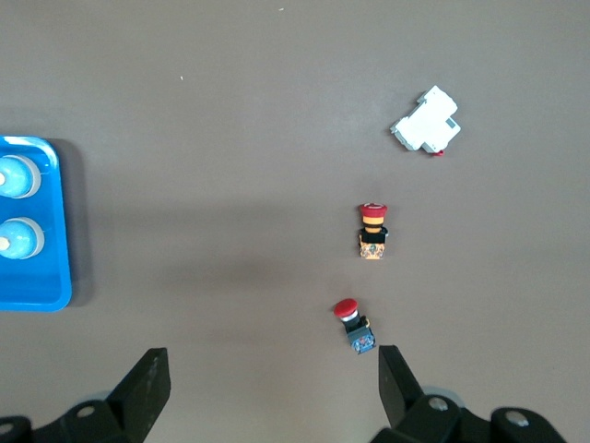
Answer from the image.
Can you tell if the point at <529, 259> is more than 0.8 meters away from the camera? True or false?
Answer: False
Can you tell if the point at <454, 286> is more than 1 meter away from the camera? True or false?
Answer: False
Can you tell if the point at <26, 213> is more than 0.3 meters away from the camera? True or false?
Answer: True
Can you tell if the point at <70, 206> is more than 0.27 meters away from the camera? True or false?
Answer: True
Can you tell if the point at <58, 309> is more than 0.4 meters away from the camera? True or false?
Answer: True
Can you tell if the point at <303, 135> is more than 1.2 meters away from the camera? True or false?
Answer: False
